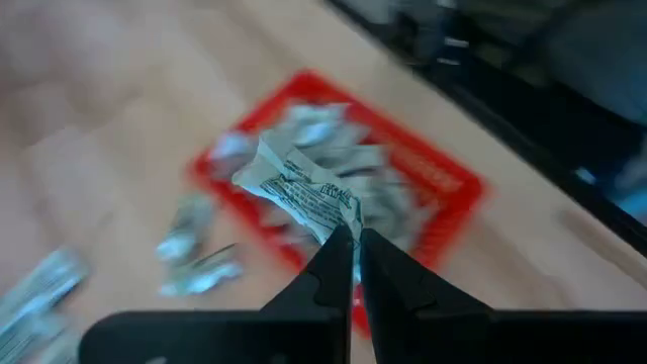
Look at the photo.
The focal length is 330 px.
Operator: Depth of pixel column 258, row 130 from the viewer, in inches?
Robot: 9.0
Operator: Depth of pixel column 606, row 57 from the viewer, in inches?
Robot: 17.0
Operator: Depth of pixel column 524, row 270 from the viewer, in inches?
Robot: 8.8
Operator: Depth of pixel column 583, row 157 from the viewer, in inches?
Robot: 17.9
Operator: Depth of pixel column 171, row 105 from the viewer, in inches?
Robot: 11.9
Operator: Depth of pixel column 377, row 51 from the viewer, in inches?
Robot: 12.7
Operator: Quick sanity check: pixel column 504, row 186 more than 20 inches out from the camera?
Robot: no
